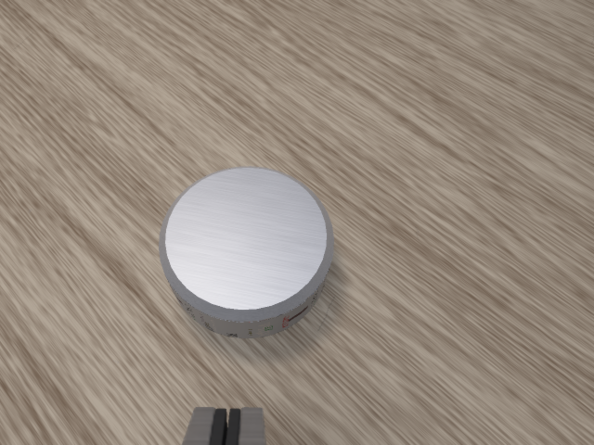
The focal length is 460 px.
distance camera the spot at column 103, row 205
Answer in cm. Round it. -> approximately 26 centimetres
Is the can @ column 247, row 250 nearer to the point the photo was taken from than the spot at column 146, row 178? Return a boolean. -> true
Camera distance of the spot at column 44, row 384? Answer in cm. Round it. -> approximately 21 centimetres
